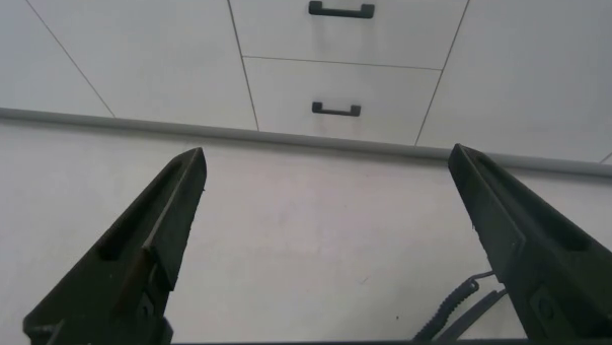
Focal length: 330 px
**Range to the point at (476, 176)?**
It's about 10.8cm away.

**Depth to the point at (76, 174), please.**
I'd estimate 84.4cm.

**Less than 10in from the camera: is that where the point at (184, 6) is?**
nope

